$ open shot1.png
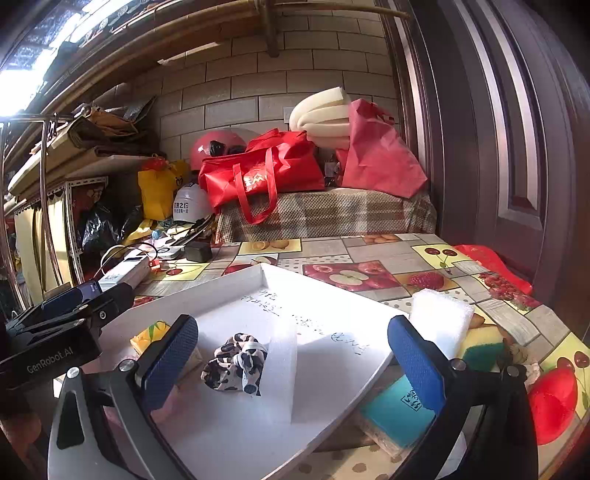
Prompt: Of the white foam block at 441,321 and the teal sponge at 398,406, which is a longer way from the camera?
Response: white foam block

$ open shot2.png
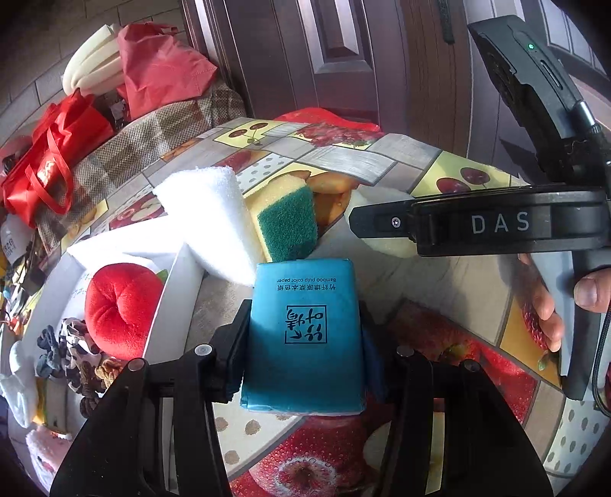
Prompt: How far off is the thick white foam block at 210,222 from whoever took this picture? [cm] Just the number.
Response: 13.4

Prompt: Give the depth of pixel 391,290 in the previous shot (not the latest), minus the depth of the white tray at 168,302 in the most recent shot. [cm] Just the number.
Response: 20.7

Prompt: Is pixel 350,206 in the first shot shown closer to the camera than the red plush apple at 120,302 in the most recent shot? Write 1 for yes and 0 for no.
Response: 0

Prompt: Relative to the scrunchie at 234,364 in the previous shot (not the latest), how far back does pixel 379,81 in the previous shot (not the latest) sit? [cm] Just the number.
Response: 66.3

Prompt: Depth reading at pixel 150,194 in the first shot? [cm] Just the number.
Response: 77.8

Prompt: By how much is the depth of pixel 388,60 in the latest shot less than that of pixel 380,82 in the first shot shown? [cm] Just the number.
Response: 44.0

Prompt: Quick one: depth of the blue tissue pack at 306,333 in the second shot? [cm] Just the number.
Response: 9.3

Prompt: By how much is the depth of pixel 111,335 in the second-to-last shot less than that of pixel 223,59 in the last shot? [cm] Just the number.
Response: 33.5

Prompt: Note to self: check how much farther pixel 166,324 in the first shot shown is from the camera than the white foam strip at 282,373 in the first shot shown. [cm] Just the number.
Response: 8.3

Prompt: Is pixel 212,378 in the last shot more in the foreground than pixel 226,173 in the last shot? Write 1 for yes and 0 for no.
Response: 1

